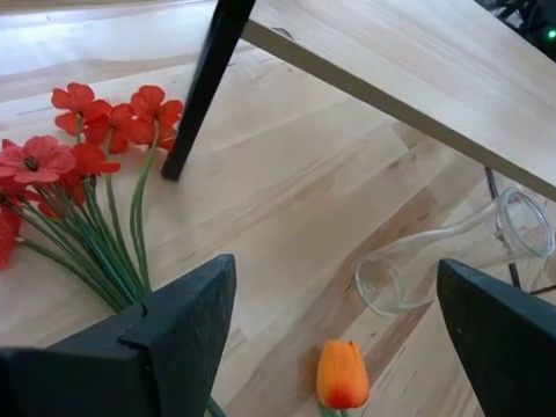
Input: teleop check: sideways distance from claw to the red flowers?
A. 14 centimetres to the right
B. 14 centimetres to the left
Output: B
Input: What vertical jog, in the gripper's frame, puts the fingertips in line with the orange tulip?
A. 13 centimetres down
B. 13 centimetres up
Output: A
Input: How far past the fingertips, in the pointing direction, is the orange tulip?
A. 5 centimetres
B. 10 centimetres
C. 3 centimetres
Output: B
Input: How far must the end effector move forward until its tips are level with the red flowers?
A. 6 centimetres
B. 18 centimetres
C. 10 centimetres
D. 3 centimetres
Output: C
